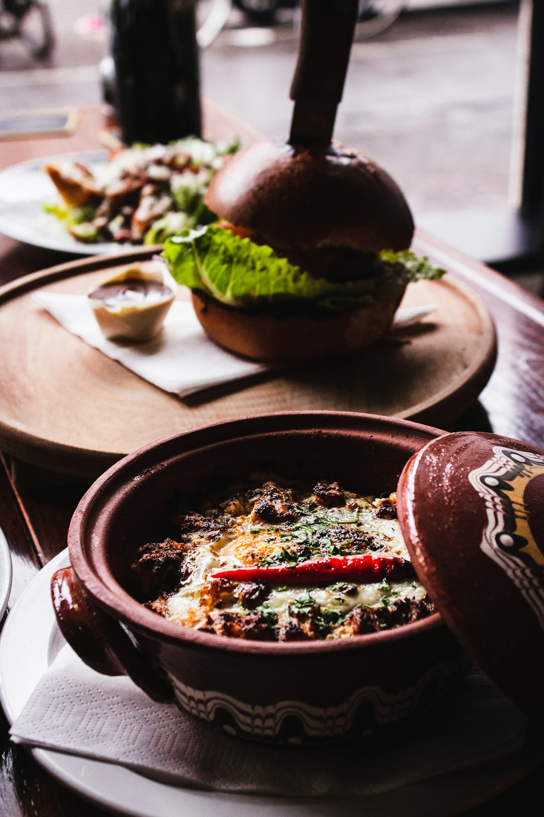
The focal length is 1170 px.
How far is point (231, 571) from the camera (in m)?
0.47
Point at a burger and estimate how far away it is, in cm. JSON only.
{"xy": [297, 252], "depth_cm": 70.8}
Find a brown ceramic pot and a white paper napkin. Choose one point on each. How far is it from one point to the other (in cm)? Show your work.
Brown ceramic pot: pixel (235, 663), depth ≈ 41.3 cm
White paper napkin: pixel (255, 765), depth ≈ 43.8 cm
Gap across the image ≈ 4.4 cm
Depth gap = 43.8 - 41.3 = 2.5 cm
Total distance = sqrt(gap across the image^2 + depth gap^2) = sqrt(4.4^2 + 2.5^2) = 5.1 cm
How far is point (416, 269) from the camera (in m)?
0.75
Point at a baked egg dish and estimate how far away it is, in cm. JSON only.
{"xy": [284, 565], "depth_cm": 46.9}
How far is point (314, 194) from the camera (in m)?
0.68
